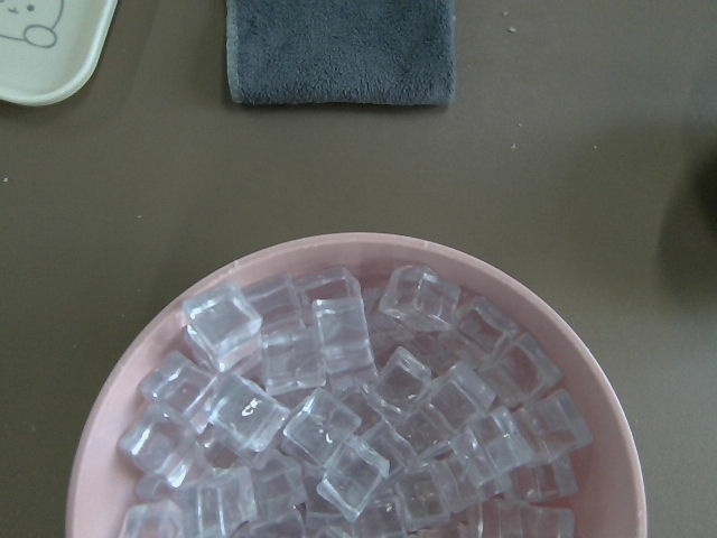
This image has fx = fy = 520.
Where along the depth axis is the spot at pixel (x=577, y=174), counting from the camera?
(A) 29.1 centimeters
(B) 52.3 centimeters
Answer:
A
What's the depth of the spot at pixel (x=140, y=311) in this frame?
(A) 49.1 centimeters
(B) 27.7 centimeters
Answer:
B
From this vantage point, how far off is the spot at pixel (x=351, y=456)?
(A) 10.0 centimeters
(B) 15.0 centimeters
(C) 6.6 centimeters
(D) 22.6 centimeters
Answer:
D
What distance separates the spot at pixel (x=577, y=174) from the spot at pixel (x=258, y=34)?
(A) 31.9 centimeters
(B) 19.2 centimeters
(C) 88.0 centimeters
(D) 53.0 centimeters
Answer:
B
Estimate the distance between the camera and the spot at pixel (x=604, y=290).
(A) 71.1 centimeters
(B) 45.1 centimeters
(C) 28.7 centimeters
(D) 18.2 centimeters
Answer:
C
The spot at pixel (x=552, y=254) — depth?
(A) 58.5 centimeters
(B) 28.7 centimeters
Answer:
B
